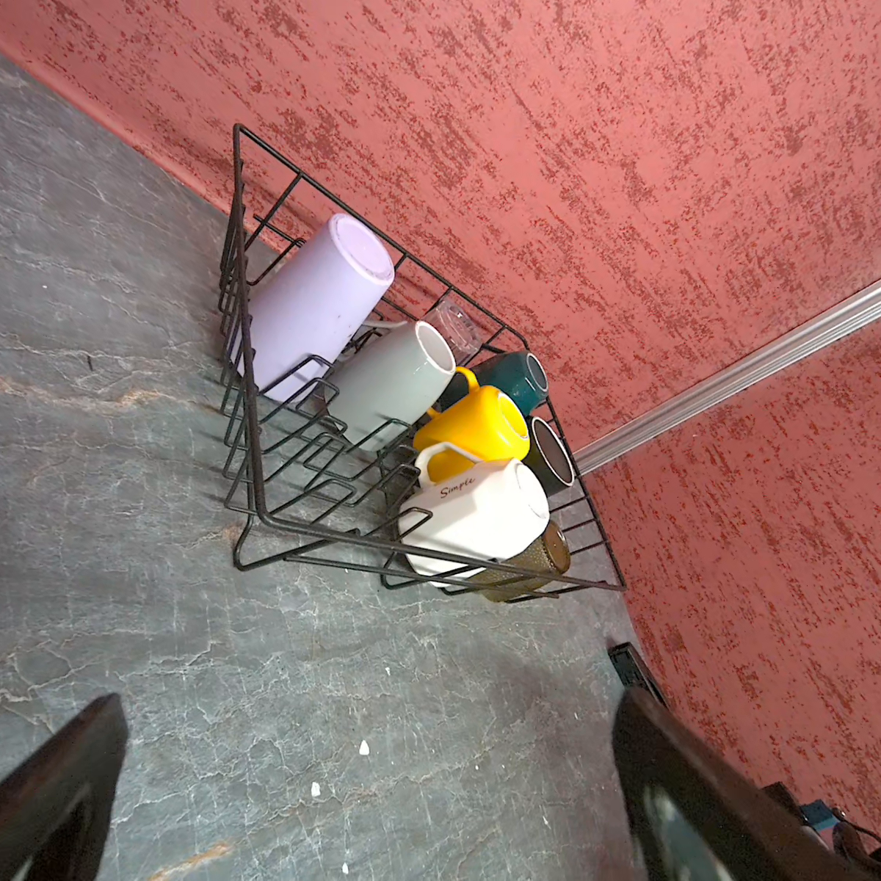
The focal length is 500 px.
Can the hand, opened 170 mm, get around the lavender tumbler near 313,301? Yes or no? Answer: yes
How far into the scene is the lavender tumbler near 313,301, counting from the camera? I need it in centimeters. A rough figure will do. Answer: 36 cm
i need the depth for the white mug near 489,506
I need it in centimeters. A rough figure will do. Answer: 39 cm
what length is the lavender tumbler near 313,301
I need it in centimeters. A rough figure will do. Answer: 13 cm
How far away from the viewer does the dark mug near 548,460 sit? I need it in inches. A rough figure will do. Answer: 20 in
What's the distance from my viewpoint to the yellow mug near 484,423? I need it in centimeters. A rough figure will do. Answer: 47 cm
